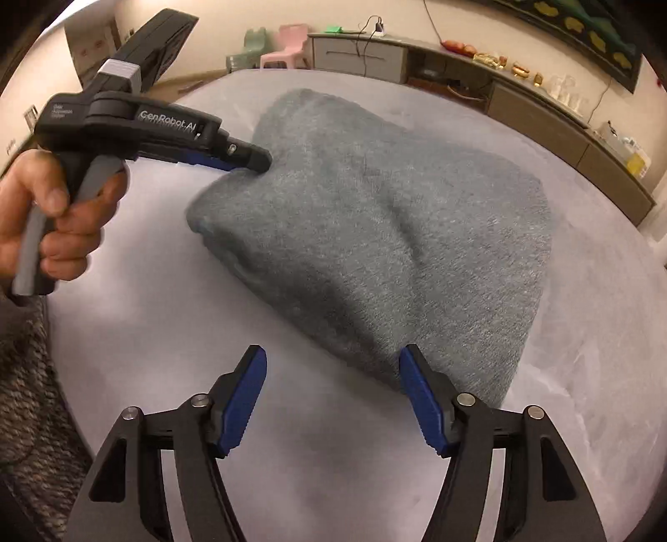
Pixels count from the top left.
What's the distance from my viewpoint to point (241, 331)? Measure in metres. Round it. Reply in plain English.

Point (241, 331) sits 0.17 m from the camera.

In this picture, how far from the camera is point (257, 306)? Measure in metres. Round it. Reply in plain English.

The distance between the camera and point (257, 306) comes out to 0.17 m.

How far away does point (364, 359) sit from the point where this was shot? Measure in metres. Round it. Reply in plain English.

Point (364, 359) sits 0.13 m from the camera.

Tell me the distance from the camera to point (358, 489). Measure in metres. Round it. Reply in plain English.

The camera sees point (358, 489) at a depth of 0.11 m.

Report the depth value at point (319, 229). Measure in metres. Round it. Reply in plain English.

In this image, the depth of point (319, 229) is roughly 0.14 m.

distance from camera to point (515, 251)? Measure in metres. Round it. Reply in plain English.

In camera coordinates, point (515, 251) has a depth of 0.12 m.

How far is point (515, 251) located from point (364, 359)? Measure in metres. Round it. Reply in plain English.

Point (364, 359) lies at a distance from point (515, 251) of about 0.11 m.

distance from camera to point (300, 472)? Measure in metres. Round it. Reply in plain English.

The z-distance from the camera to point (300, 472) is 0.12 m.

